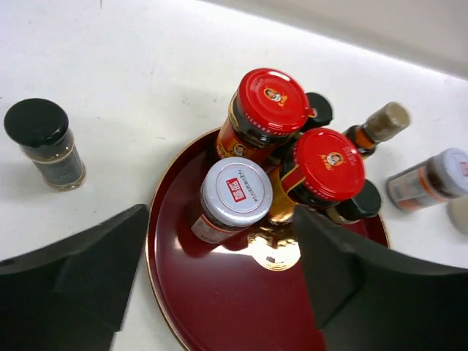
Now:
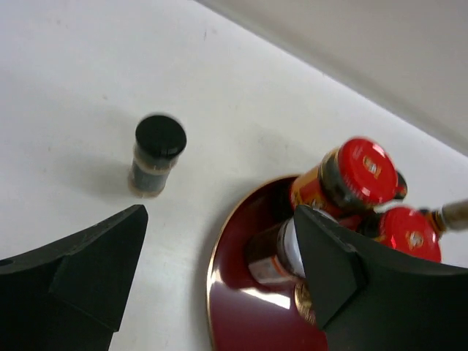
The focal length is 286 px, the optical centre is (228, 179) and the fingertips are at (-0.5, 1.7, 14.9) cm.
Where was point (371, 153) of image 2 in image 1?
[272, 82]
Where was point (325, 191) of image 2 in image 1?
[240, 136]
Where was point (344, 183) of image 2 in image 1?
[249, 122]
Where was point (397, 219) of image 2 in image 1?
[311, 144]
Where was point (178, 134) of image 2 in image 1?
[54, 115]
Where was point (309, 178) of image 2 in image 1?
[225, 126]
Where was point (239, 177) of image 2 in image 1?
[168, 144]
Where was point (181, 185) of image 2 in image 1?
[106, 167]
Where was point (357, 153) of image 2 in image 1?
[257, 87]
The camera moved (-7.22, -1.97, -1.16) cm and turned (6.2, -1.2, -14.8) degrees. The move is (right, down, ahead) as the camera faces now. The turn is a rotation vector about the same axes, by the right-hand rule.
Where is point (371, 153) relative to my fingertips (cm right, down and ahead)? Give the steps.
Same point in image 1: (272, 82)
Lens distortion: small
With the camera's turn undone = (272, 82) rotated by (-6.2, 1.2, 14.8) degrees = (296, 129)
Parallax in x = 296 - 371 = -75 px
Pixels from centre = 296 - 228 = 68 px
Depth = (focal length * move right - pixels from centre * move ahead) / parallax = (286 * (-7.22) - 68 * (-1.16)) / (-75) = (-2064.92 - (-78.88)) / (-75) = -1986.04 / (-75) = 26.5 cm
Right of the camera = (x - centre x) * depth / focal length = (371 - 228) * 26.5 / 286 = 13.2 cm
Down from the camera = (y - centre y) * depth / focal length = (153 - 179) * 26.5 / 286 = -2.4 cm
Offset = (right, down, depth) - fingertips = (13.2, -2.4, 26.5) - (-0.5, 1.7, 14.9) = (13.7, -4.1, 11.6) cm
Is that point where the fingertips would close? no
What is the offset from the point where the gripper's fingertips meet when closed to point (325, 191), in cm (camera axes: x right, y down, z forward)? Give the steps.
Same point in image 1: (240, 136)
Lens distortion: small
With the camera's turn undone = (240, 136) rotated by (-6.2, 1.2, 14.8) degrees = (252, 172)
Parallax in x = 252 - 325 = -73 px
Pixels from centre = 252 - 228 = 24 px
Depth = (focal length * move right - pixels from centre * move ahead) / parallax = (286 * (-7.22) - 24 * (-1.16)) / (-73) = (-2064.92 - (-27.84)) / (-73) = -2037.08 / (-73) = 27.9 cm
Right of the camera = (x - centre x) * depth / focal length = (325 - 228) * 27.9 / 286 = 9.5 cm
Down from the camera = (y - centre y) * depth / focal length = (191 - 179) * 27.9 / 286 = 1.2 cm
Offset = (right, down, depth) - fingertips = (9.5, 1.2, 27.9) - (-0.5, 1.7, 14.9) = (10.0, -0.5, 13.0) cm
Is that point where the fingertips would close? no
